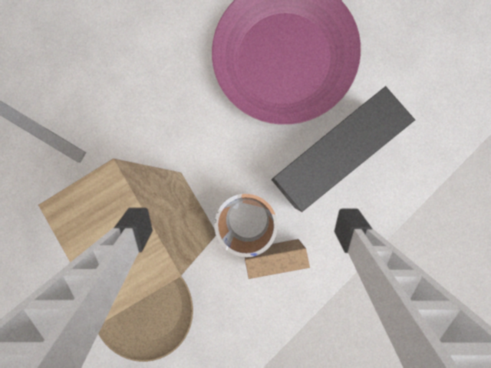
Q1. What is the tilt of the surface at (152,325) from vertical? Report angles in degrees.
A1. 90

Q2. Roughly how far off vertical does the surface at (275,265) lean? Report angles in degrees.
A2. 90

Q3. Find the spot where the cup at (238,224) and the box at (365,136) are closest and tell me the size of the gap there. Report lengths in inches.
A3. 1

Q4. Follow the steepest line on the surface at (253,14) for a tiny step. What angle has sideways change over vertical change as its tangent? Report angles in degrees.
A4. 62

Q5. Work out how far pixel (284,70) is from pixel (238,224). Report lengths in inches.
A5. 9

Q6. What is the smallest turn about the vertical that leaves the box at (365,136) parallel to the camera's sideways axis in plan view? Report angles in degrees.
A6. 39

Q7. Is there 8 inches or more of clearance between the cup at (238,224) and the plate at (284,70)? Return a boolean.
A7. False

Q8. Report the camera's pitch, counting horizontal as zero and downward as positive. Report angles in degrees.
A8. 87

